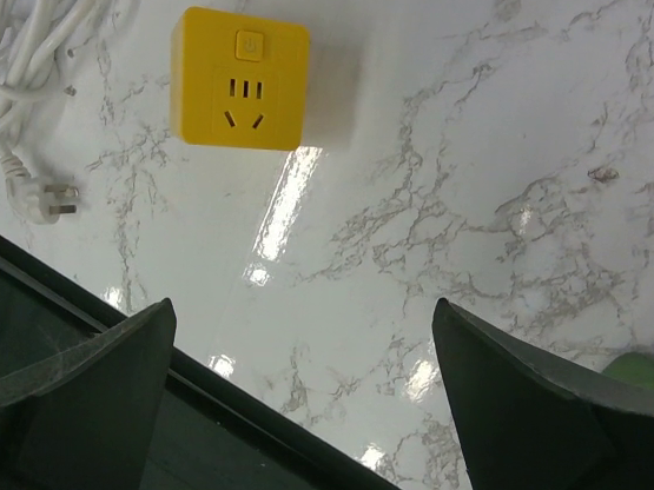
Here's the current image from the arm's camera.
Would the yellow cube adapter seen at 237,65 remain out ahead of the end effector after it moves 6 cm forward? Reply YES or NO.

YES

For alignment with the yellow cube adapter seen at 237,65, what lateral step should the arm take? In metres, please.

0.029 m to the left

